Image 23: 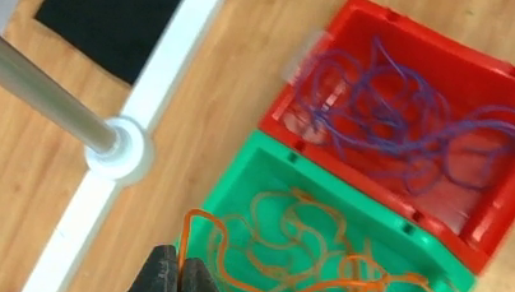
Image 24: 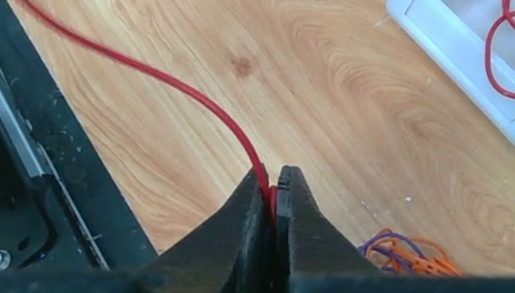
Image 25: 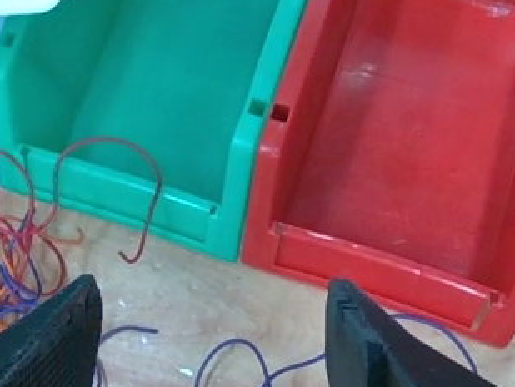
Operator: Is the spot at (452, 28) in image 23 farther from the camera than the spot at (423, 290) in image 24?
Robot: yep
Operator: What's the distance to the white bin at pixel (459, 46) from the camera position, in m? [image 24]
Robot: about 0.292 metres
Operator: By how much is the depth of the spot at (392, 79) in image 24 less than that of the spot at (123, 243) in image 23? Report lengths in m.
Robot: 0.129 metres
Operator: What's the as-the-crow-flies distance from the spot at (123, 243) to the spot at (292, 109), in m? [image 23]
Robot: about 0.193 metres
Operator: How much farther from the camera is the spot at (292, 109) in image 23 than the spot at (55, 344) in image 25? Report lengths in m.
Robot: 0.289 metres
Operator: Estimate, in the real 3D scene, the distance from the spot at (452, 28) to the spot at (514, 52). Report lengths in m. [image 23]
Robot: about 0.050 metres
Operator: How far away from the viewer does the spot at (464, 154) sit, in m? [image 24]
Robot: about 0.314 metres
